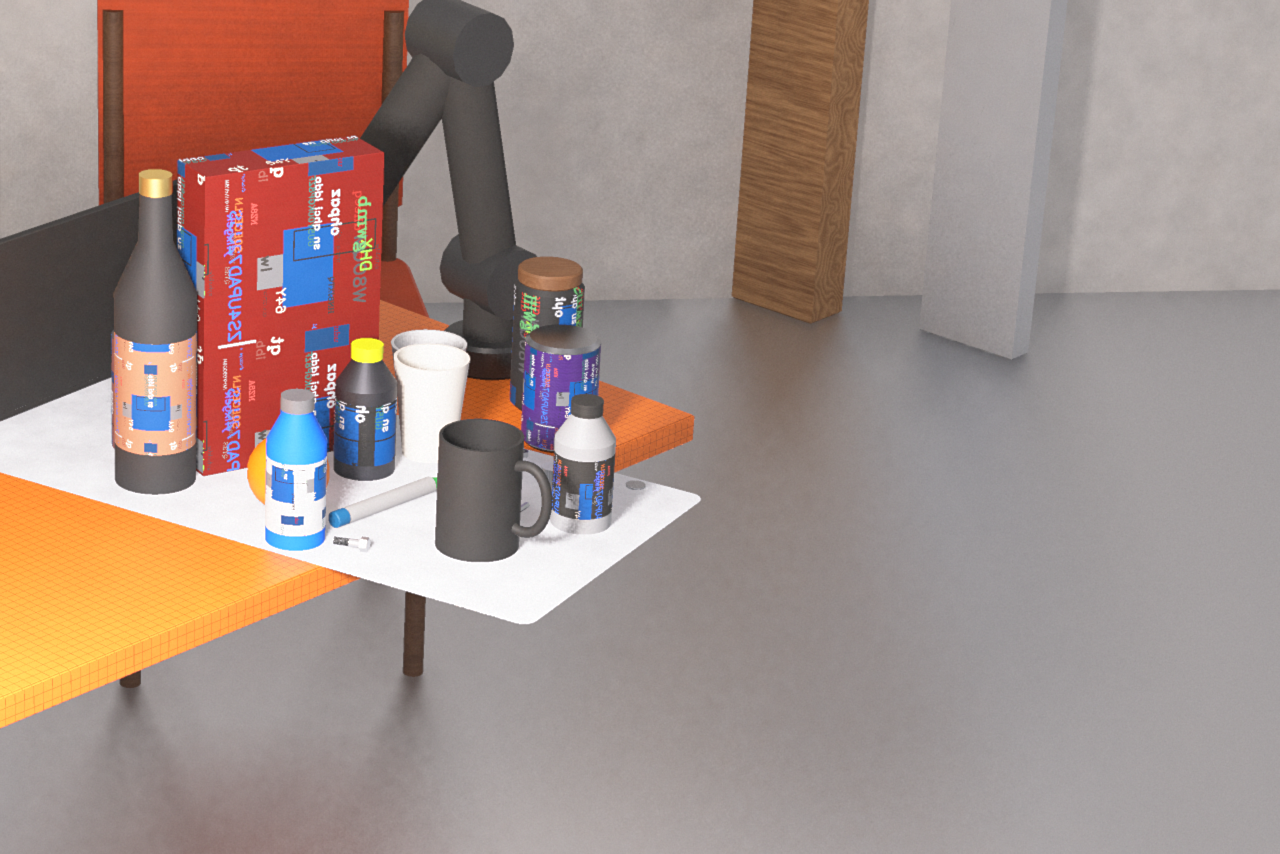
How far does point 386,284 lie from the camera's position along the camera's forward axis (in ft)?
14.591

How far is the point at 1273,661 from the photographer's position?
4565 mm

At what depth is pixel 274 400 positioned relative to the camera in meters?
3.062

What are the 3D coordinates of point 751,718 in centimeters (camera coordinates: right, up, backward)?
(14.9, -39.0, -431.1)

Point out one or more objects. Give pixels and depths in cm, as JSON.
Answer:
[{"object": "cup", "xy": [428, 395], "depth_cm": 307.4}]

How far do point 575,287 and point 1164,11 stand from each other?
282.6cm

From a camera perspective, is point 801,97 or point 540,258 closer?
point 540,258

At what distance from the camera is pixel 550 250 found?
5.710m

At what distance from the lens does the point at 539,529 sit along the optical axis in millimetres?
2899

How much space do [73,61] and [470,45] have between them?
7.879 ft

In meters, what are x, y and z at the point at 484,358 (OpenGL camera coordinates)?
(-0.159, 0.070, -3.304)

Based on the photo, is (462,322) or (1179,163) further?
(1179,163)

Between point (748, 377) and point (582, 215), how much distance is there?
1.544 feet

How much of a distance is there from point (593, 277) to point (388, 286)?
1.335 meters

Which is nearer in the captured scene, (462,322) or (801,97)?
(462,322)

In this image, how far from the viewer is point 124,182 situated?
442.5 cm

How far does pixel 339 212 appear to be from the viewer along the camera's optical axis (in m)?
3.029

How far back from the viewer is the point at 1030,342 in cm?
569.5
